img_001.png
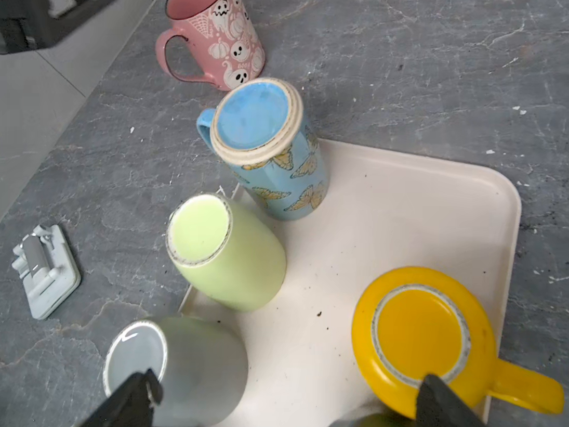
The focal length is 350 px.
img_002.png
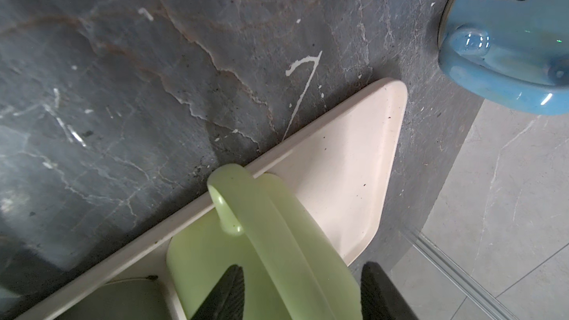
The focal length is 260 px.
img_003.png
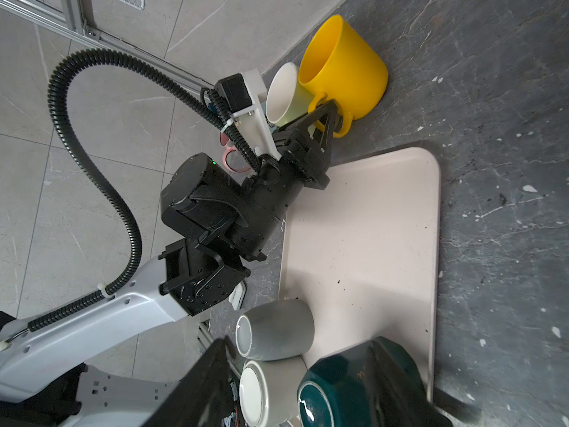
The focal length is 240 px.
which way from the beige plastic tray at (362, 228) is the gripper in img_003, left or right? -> Left.
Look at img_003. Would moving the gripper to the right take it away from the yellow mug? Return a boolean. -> False
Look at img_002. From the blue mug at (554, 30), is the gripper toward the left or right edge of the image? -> Left.
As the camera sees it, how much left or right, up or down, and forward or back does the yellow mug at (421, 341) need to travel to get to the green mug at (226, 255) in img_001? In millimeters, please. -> Left 120 millimeters, then up 33 millimeters, then forward 68 millimeters.
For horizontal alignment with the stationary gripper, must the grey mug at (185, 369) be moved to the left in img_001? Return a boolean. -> False
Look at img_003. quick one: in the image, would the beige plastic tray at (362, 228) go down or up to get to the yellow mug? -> Up.
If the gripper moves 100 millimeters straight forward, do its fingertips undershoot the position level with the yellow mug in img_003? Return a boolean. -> True
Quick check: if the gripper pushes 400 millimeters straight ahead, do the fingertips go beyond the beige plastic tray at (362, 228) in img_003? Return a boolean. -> True
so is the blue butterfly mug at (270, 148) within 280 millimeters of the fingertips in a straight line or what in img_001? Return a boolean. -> True
